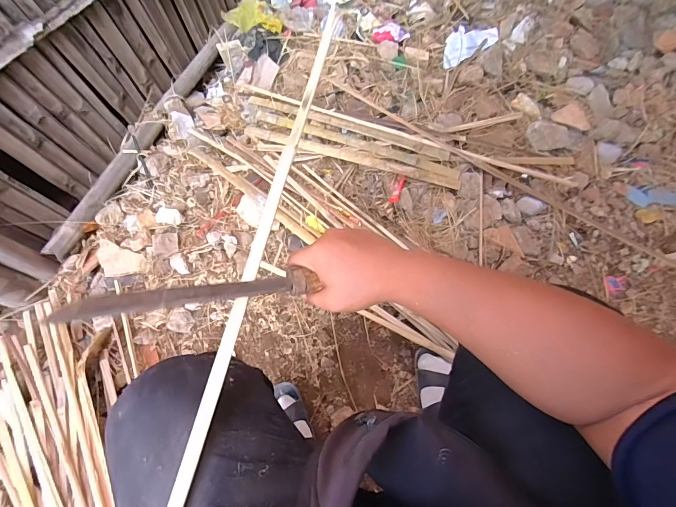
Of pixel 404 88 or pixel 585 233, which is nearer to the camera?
pixel 585 233

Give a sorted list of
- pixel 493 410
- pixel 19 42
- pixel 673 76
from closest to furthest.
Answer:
1. pixel 493 410
2. pixel 19 42
3. pixel 673 76

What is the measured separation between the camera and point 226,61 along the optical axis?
3.563ft

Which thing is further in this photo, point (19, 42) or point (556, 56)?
point (556, 56)

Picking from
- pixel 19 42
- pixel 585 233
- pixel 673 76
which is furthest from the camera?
pixel 673 76

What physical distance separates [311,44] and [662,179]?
1.005 m

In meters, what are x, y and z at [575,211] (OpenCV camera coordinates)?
(0.566, -0.100, 0.861)

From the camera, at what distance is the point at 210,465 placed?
346mm

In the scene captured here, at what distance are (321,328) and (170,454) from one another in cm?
47.7

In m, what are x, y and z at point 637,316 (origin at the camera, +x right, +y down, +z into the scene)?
(0.632, 0.132, 0.763)

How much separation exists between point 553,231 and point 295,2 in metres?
1.017

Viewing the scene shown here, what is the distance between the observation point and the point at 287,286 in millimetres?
375

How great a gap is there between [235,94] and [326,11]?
0.397 metres

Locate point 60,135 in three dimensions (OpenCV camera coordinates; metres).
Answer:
(-0.607, -0.258, 0.789)

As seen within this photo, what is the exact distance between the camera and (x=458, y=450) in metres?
0.317

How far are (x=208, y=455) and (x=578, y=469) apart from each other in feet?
1.083

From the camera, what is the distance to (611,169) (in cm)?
89.2

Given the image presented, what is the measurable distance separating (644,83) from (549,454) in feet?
3.536

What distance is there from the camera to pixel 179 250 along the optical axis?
0.841m

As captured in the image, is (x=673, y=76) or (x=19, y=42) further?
(x=673, y=76)

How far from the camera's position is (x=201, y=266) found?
855mm

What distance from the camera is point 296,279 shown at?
0.376m

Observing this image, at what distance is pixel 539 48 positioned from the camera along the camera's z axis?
1.028m
